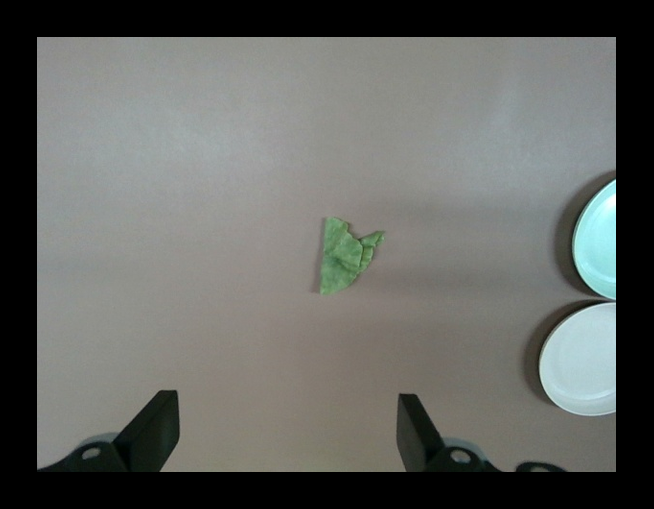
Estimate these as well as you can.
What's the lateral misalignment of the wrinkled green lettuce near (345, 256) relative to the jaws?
Right by 0.060 meters.
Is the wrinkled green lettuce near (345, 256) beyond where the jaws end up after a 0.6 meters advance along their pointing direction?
Nope.
